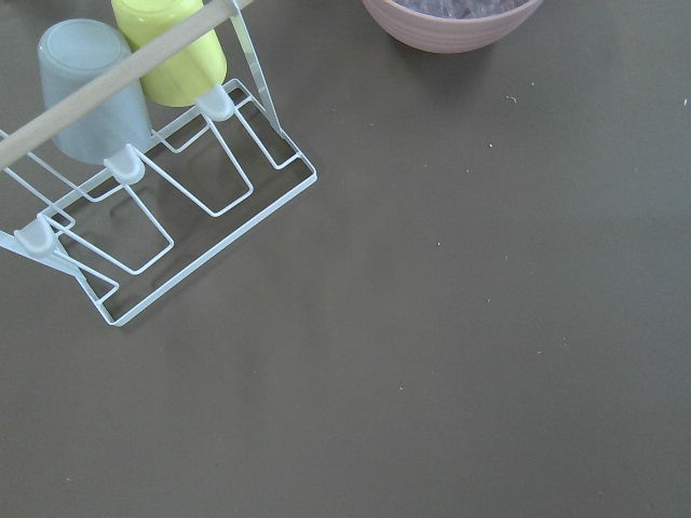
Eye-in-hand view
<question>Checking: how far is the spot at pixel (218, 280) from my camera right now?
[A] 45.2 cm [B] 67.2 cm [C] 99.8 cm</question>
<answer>A</answer>
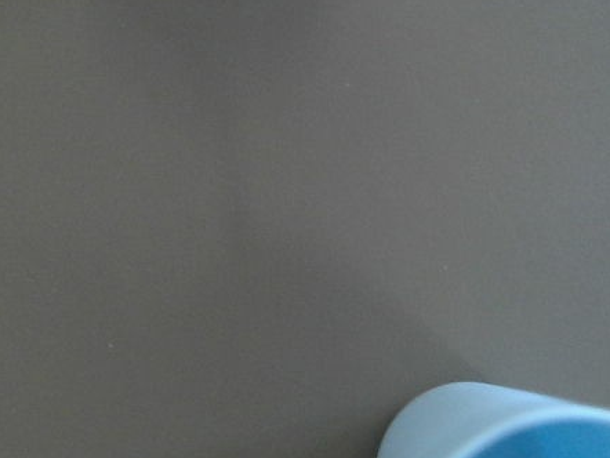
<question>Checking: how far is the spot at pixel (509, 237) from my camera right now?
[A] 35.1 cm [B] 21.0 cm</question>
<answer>B</answer>
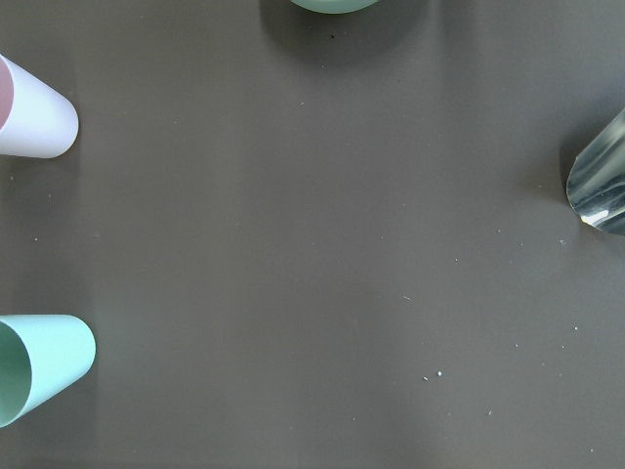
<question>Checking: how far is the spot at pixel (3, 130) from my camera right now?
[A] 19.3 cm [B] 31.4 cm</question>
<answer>B</answer>
